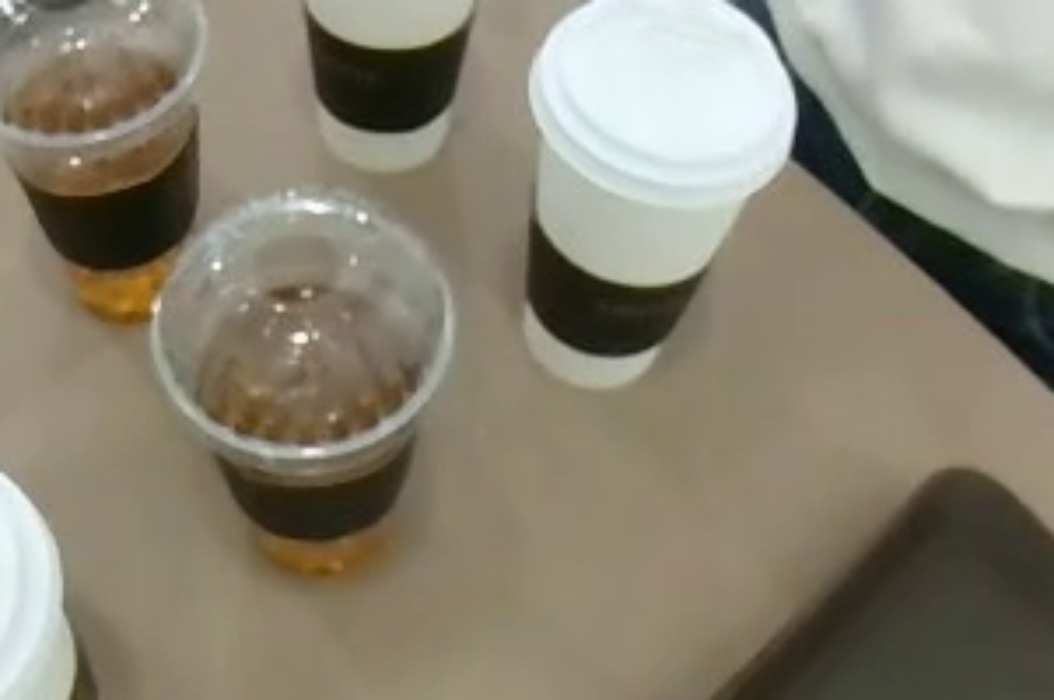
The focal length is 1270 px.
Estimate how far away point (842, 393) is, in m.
0.539
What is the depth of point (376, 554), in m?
0.502
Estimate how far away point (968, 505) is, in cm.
49.7
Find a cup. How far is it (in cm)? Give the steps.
Pixel: (299, 341)
Opposite edges: (155, 322), (419, 417)
Span in pixels = sqrt((419 - 155)^2 + (417 - 322)^2) = 281 px
Physical span ≈ 8.1 cm
Distance = focal length * physical span / span in pixels = 1270 * 8.1 / 281 = 36.6 cm
